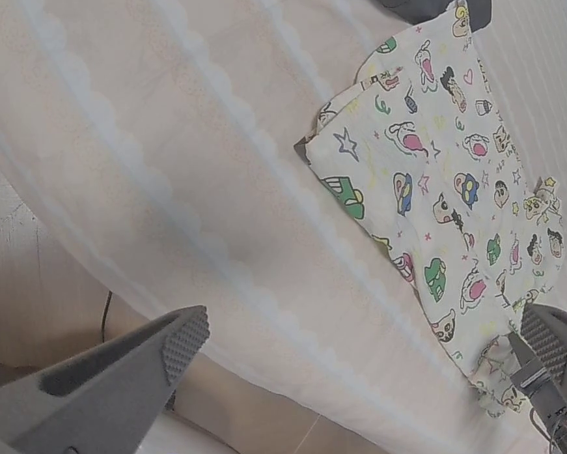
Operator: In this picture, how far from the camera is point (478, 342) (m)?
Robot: 0.409 metres
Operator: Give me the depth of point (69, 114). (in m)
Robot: 0.189 metres
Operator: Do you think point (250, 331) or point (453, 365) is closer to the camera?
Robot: point (250, 331)
